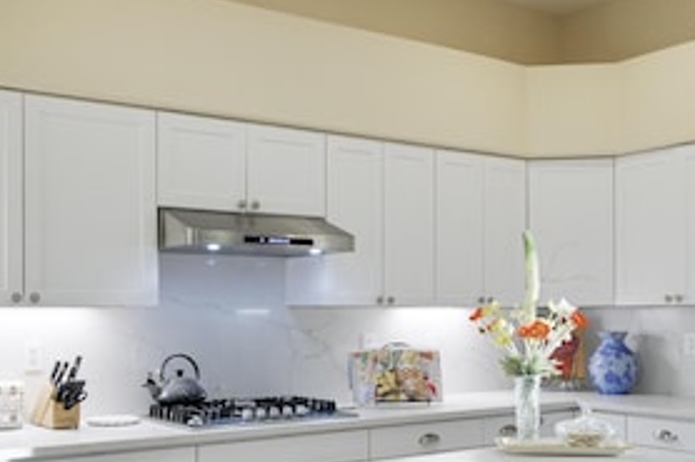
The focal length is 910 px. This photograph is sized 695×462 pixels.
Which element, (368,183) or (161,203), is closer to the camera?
(161,203)

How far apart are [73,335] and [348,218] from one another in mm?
1292

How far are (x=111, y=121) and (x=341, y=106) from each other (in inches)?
41.9

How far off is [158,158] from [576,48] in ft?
9.61

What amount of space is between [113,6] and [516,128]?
7.08 feet

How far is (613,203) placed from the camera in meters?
4.67

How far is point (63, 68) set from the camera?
11.0 ft

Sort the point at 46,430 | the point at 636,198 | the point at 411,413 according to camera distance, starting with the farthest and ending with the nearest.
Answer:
the point at 636,198 → the point at 411,413 → the point at 46,430

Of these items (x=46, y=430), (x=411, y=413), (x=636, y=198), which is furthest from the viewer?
(x=636, y=198)

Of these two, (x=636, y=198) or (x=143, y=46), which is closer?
(x=143, y=46)

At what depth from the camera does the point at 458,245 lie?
14.6 ft

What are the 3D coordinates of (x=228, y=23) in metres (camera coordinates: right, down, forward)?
(-0.48, -0.82, 3.79)

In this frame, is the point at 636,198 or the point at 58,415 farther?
the point at 636,198

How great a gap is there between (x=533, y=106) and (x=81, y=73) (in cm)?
238

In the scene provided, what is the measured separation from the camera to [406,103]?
432 centimetres

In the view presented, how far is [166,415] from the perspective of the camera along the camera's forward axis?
3519 mm

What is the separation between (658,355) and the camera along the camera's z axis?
4767 millimetres

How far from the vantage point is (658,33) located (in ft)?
16.5

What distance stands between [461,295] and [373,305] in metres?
0.53

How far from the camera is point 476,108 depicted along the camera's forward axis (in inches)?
181

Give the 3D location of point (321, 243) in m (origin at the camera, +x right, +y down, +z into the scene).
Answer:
(-0.11, 0.06, 3.74)

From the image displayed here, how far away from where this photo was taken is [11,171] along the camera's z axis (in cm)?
323

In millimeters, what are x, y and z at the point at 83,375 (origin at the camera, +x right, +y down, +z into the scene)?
(-1064, 586, 3600)
